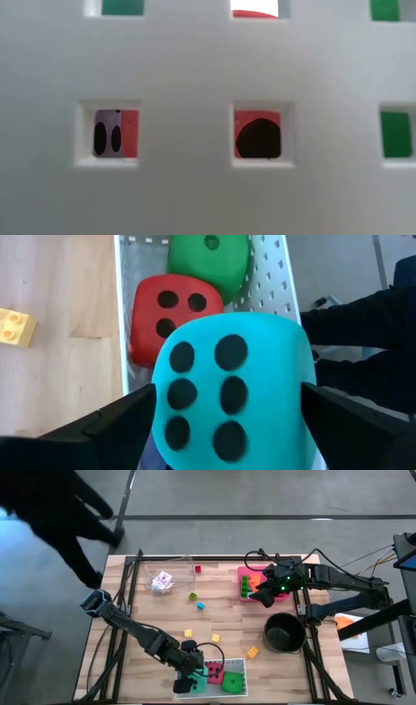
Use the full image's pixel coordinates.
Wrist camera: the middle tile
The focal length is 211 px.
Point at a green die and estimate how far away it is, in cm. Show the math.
Pixel: (208, 258)
Opposite edges: (166, 270), (246, 270)
Apparent span = 246 - 166 = 80 px
Physical span ≈ 8.1 cm
Distance = focal length × physical span / apparent span = 211 × 8.1 / 80 = 21.4 cm
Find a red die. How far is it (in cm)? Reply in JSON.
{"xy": [172, 317], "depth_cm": 17.9}
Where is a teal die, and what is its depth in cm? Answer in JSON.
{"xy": [234, 391], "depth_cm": 9.3}
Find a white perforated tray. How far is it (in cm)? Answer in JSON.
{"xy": [280, 280], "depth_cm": 19.1}
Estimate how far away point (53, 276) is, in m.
0.235
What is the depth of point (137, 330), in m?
0.171
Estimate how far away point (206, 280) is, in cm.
20.1
